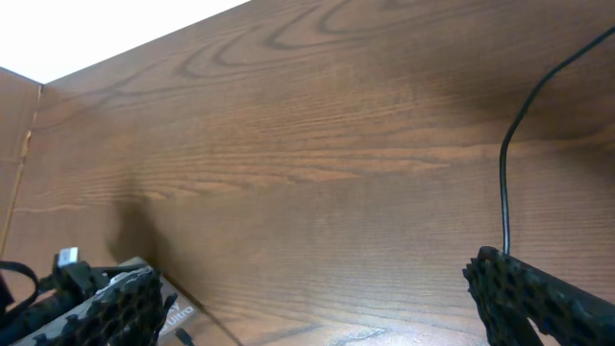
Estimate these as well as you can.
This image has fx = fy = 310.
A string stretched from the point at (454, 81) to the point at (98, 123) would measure 27.6 inches.
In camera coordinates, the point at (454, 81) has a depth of 14.9 inches.
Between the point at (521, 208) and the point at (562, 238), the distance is 1.7 inches.
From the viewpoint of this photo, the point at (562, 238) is 11.8 inches away.
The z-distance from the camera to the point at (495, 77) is 14.2 inches.
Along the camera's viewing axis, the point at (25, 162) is 30.3 inches out.
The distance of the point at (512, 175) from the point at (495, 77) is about 4.6 inches.
